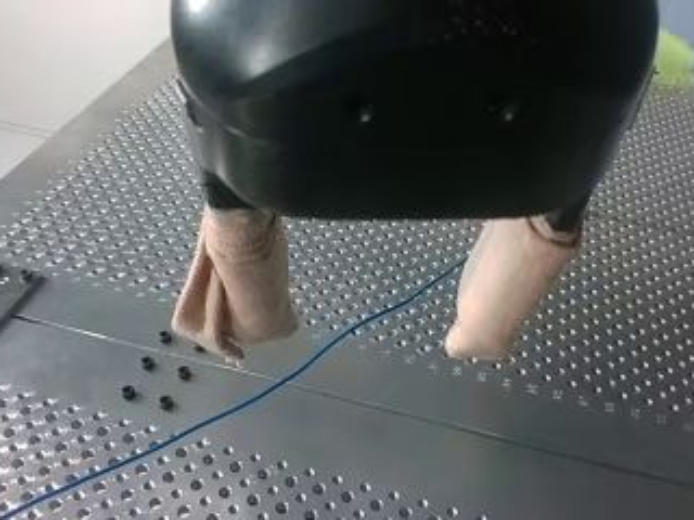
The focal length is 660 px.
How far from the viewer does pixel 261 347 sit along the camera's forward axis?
1.756 feet

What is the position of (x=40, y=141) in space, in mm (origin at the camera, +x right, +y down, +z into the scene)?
(-962, -370, 2075)

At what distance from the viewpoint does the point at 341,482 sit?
44.9cm

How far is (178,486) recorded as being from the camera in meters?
0.436

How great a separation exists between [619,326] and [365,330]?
0.746ft

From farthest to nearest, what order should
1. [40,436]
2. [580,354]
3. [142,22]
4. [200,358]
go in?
[142,22] → [580,354] → [200,358] → [40,436]

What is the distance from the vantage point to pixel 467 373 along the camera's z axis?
531 millimetres

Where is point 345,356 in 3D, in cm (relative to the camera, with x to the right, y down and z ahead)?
(-0.1, 7.9, 53.5)

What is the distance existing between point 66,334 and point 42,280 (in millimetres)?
72

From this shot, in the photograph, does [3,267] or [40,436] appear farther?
[3,267]

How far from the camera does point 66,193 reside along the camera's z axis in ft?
2.202

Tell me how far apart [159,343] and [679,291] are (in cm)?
47.9

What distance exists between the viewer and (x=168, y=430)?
46.9 centimetres

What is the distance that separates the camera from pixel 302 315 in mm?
570

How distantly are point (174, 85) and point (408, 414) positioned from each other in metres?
0.575

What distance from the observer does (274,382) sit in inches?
20.03

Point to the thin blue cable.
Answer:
[309,362]

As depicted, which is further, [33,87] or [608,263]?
[33,87]
